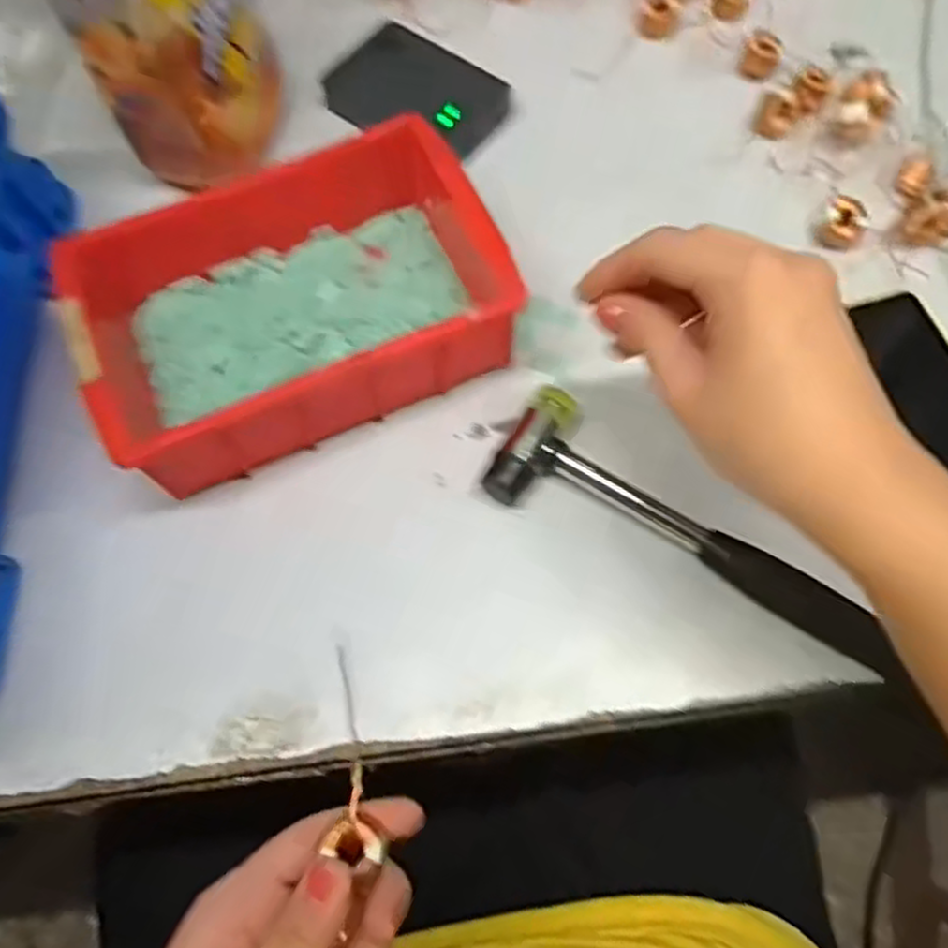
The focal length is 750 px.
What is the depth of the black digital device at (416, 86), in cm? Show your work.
Edges: (346, 55), (492, 134)
Actual size ≈ 10.2 cm
Size in pixels = √((492 - 346)² + (134 - 55)²) = 166 px
Depth = focal length · actual size / size in pixels = 750 · 10.2 / 166 = 46.1 cm
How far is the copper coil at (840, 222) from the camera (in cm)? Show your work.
Edges: (854, 198), (827, 249)
Actual size ≈ 3.2 cm
Size in pixels = √((854 - 827)² + (249 - 198)²) = 58 px
Depth = focal length · actual size / size in pixels = 750 · 3.2 / 58 = 41.4 cm
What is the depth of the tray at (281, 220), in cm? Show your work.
Edges: (77, 382), (500, 229)
Actual size ≈ 22.9 cm
Size in pixels = √((500 - 77)² + (382 - 229)²) = 450 px
Depth = focal length · actual size / size in pixels = 750 · 22.9 / 450 = 38.2 cm
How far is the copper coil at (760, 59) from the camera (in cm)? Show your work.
Edges: (760, 30), (760, 81)
Actual size ≈ 3.2 cm
Size in pixels = 81 - 30 = 51 px
Depth = focal length · actual size / size in pixels = 750 · 3.2 / 51 = 47.1 cm
